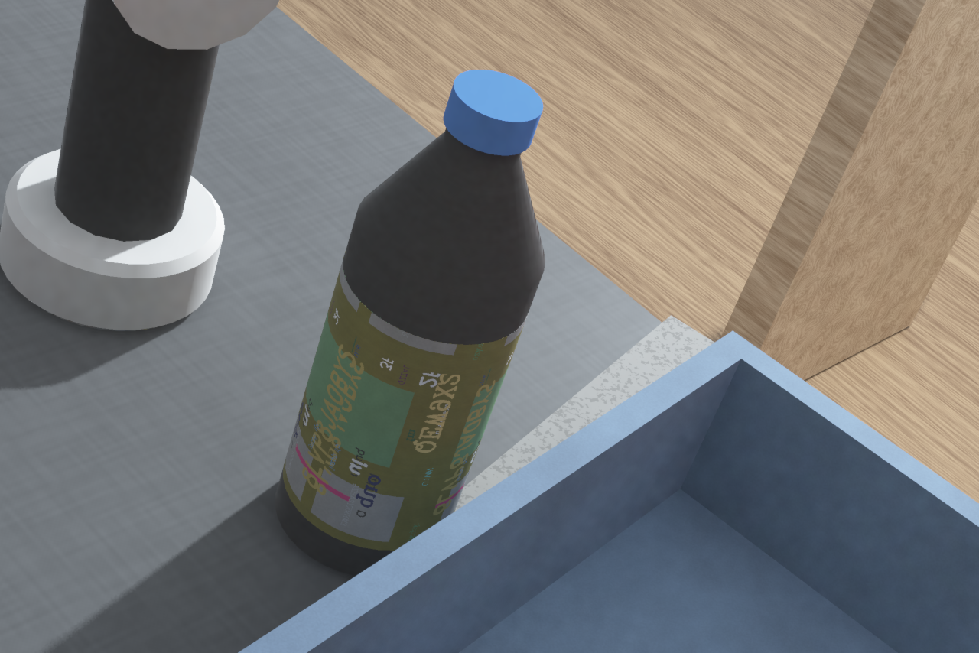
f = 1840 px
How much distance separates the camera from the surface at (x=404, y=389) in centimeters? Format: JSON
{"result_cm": 62.5}
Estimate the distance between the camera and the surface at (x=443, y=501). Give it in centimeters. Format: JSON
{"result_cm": 66.9}
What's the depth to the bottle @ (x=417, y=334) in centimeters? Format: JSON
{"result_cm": 61.0}
